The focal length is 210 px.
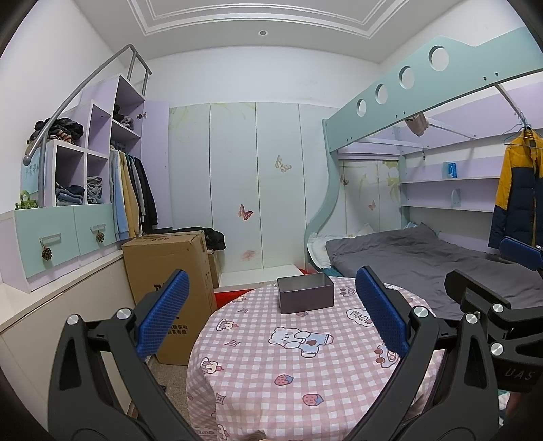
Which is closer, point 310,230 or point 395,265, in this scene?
point 395,265

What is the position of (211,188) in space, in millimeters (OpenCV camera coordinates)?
(-492, -166, 1653)

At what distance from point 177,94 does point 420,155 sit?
7.863 ft

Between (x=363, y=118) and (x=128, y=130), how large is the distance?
5.419 ft

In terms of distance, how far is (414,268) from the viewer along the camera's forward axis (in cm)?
99.8

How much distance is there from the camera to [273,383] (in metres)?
0.255

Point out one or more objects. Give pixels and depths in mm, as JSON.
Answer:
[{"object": "table", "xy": [258, 383], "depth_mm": 255}, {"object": "grey tin box", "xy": [305, 293], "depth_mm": 488}]

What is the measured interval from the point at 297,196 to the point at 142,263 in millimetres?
1300

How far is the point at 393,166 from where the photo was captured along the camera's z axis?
1.931 meters

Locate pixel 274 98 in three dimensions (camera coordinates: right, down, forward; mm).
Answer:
(19, -1002, 1726)

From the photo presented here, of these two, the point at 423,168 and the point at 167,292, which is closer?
the point at 167,292

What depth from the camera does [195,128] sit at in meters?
1.603

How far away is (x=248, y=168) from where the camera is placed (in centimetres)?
169.6

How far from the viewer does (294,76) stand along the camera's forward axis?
1.753m

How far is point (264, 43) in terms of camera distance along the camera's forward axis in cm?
165.2

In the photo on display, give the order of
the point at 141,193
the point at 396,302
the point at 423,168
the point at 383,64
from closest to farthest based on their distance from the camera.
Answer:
the point at 396,302 → the point at 141,193 → the point at 423,168 → the point at 383,64

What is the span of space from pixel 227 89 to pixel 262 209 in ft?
3.739

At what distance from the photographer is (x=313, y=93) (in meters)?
1.789
